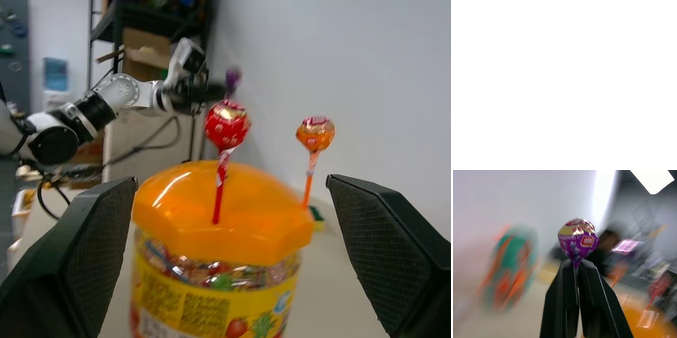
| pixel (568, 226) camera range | 10 centimeters |
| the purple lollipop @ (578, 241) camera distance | 9 centimeters |
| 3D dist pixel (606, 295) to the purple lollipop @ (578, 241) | 4 centimeters |
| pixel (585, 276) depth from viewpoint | 7 centimeters |
